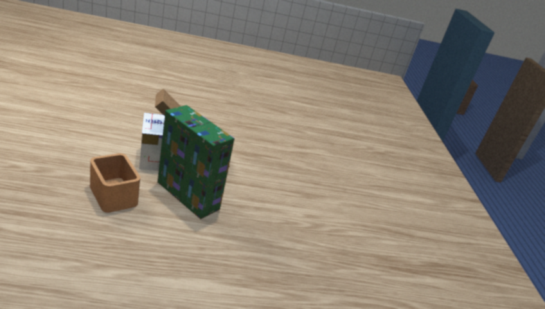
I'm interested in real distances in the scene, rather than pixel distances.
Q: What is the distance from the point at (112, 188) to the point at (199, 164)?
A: Roughly 12.1 centimeters
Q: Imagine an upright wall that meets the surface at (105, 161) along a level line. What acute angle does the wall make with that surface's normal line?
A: Roughly 90°
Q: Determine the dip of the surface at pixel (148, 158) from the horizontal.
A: Roughly 90°
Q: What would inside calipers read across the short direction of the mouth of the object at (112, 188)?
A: Roughly 4.4 centimeters
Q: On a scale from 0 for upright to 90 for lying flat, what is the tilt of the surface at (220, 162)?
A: Roughly 0°
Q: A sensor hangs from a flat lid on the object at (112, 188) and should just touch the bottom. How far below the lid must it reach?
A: Roughly 4.3 centimeters
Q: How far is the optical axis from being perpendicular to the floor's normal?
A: Roughly 32°
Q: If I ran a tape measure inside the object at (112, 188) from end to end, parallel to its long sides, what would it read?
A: Roughly 6.2 centimeters
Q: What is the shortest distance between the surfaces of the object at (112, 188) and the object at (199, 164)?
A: Roughly 4.4 centimeters
